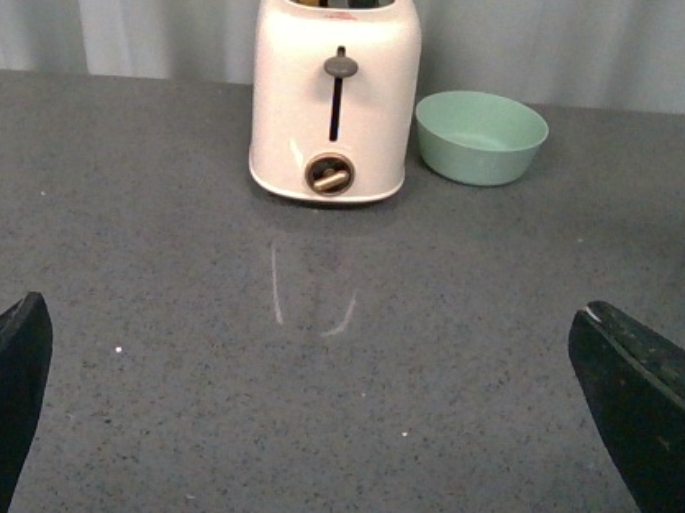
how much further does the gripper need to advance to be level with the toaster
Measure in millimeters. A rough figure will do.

365

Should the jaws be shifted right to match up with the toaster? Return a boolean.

True

